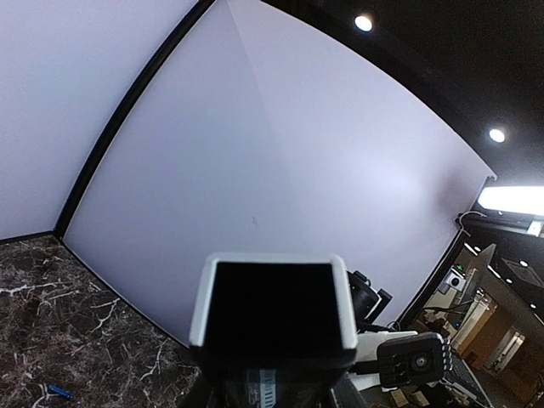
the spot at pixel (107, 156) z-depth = 786 mm
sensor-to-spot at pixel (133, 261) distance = 786 mm
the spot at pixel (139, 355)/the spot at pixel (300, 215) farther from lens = the spot at pixel (300, 215)
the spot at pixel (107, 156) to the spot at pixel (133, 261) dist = 323 mm
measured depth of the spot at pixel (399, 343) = 181 mm
